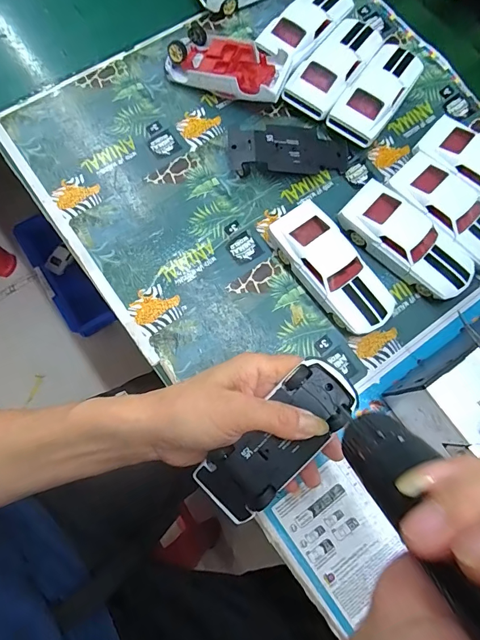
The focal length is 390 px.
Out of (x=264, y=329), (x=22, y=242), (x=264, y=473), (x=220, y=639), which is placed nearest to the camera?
(x=264, y=473)

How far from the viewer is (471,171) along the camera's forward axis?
367 millimetres

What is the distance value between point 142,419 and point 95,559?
10.35 inches

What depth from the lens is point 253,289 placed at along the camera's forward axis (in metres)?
0.362

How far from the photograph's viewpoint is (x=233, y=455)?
27.5 centimetres

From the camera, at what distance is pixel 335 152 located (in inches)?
15.50

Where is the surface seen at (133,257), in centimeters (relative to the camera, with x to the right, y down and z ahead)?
(-10.1, -5.9, 36.7)

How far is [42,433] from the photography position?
0.284 metres

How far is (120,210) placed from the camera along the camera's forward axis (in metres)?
0.378

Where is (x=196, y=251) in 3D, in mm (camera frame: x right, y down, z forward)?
(-42, -65, 369)

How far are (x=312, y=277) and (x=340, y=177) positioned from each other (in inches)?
4.98

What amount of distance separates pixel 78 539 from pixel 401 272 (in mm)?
429

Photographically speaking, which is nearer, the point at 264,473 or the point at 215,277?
the point at 264,473

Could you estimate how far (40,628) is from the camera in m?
0.335

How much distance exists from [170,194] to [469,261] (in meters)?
0.291

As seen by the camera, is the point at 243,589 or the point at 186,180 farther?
the point at 243,589

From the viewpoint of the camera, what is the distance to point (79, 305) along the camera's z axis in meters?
1.051

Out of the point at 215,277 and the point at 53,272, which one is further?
the point at 53,272

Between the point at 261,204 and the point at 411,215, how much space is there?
13.8 cm

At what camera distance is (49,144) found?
39.5 cm

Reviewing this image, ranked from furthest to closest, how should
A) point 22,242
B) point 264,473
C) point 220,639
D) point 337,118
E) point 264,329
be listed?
1. point 22,242
2. point 220,639
3. point 337,118
4. point 264,329
5. point 264,473

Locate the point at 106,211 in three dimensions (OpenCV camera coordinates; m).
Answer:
(-0.130, -0.106, 0.376)

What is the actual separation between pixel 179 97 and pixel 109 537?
492 millimetres
